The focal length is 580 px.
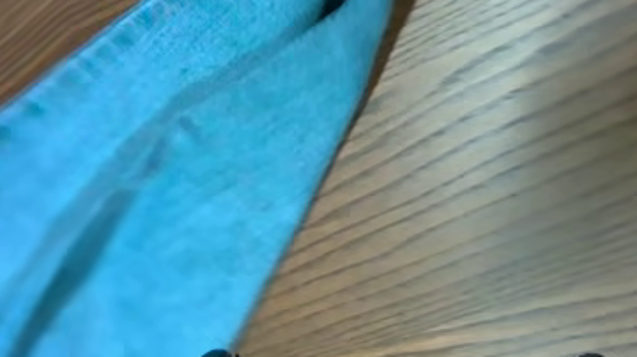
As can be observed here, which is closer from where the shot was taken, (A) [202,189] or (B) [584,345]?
(B) [584,345]

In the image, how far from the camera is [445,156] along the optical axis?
0.861 ft

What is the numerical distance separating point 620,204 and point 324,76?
0.476 feet

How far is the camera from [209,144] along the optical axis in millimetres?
309

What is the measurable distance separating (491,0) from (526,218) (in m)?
0.098

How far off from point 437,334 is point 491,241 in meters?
0.061

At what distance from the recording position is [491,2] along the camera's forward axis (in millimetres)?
234

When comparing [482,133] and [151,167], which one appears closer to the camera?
[482,133]

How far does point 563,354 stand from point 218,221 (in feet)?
0.628

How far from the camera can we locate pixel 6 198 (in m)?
0.381

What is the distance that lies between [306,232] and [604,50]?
0.170 metres

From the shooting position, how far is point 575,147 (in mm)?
235

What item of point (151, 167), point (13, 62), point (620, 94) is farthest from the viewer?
point (13, 62)

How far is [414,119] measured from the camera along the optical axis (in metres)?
0.264

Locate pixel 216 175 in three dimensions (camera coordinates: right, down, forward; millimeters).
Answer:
(-52, -1, 314)

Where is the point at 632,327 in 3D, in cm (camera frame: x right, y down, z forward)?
(14.4, 6.9, 24.6)

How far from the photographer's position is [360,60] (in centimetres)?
26.3

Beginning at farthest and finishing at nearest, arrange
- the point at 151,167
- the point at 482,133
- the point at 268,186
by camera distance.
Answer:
the point at 151,167 → the point at 268,186 → the point at 482,133

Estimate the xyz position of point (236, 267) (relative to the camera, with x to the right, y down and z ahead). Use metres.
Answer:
(-0.044, 0.050, 0.330)

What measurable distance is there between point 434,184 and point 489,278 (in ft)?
0.174

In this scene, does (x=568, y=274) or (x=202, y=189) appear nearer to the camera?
(x=568, y=274)

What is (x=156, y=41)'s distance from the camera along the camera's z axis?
30.0 centimetres

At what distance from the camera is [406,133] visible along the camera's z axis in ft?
0.878
